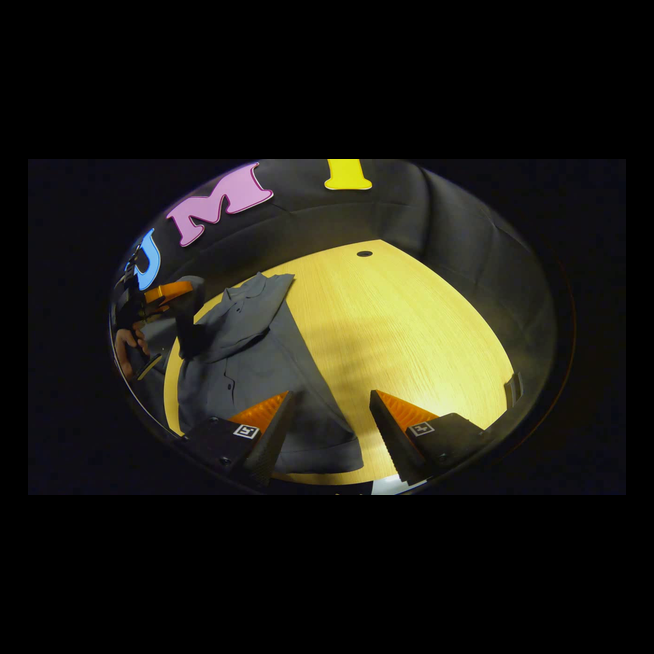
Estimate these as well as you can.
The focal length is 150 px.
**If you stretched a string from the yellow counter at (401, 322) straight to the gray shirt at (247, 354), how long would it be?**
0.309 m.

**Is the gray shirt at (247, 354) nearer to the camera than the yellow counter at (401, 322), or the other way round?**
The yellow counter.

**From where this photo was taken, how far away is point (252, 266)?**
0.491 m.

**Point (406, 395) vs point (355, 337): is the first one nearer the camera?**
Yes.

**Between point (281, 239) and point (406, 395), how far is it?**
0.590 m.

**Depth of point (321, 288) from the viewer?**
0.360 m.

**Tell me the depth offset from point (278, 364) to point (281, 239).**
0.166 m.

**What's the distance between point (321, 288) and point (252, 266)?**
0.356 m.

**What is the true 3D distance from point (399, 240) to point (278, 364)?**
0.672 m.

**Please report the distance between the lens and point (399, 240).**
0.471 m.

